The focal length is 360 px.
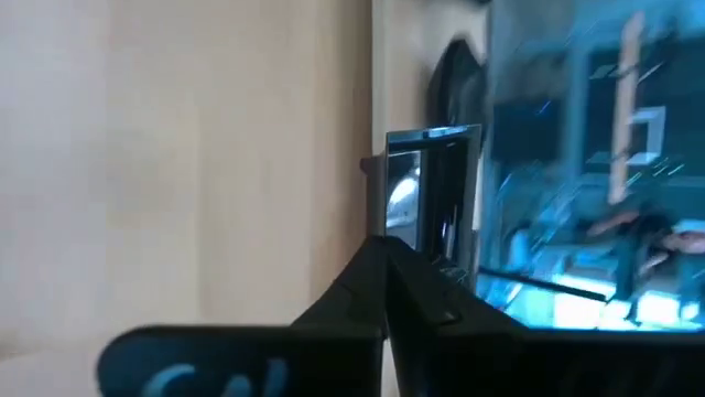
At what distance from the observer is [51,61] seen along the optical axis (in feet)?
0.547

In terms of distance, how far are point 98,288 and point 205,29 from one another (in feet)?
0.524

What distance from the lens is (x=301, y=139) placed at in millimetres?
281

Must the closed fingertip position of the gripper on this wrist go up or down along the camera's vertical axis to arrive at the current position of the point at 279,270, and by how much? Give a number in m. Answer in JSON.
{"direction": "down", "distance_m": 0.038}

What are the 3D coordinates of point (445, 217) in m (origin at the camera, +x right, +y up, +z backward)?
(0.038, -0.008, -0.141)

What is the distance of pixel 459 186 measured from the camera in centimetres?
14.1

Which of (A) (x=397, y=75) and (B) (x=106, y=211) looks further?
(A) (x=397, y=75)

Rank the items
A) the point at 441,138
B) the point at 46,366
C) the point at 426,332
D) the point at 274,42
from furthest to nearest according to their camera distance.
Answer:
the point at 274,42 > the point at 46,366 > the point at 441,138 > the point at 426,332

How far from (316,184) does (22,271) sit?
0.616 feet

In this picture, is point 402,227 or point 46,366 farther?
point 46,366

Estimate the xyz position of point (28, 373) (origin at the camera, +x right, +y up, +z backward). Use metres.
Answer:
(-0.152, -0.084, -0.168)

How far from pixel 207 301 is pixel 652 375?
23.9 cm

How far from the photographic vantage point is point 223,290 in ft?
0.791

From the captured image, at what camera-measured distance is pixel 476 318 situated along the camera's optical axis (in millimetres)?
61

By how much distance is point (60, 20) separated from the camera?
0.546ft

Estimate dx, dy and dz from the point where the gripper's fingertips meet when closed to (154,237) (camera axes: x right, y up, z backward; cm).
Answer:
(-12.4, -0.5, -9.7)

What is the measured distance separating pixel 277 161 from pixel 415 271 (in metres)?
0.203

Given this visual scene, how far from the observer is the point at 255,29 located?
0.798 feet

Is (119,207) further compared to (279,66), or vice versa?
(279,66)

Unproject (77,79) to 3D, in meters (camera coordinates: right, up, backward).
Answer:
(-0.134, 0.057, -0.174)

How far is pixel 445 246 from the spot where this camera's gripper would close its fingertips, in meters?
0.044

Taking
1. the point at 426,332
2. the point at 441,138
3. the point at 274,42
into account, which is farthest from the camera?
the point at 274,42

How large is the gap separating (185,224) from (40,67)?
10.3 centimetres

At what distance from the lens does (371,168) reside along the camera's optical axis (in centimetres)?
12.4

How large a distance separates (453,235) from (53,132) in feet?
0.625

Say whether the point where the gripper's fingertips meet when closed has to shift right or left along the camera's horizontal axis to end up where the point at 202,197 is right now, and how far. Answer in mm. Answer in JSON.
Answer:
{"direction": "left", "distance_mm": 104}

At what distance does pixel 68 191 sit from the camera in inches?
6.90
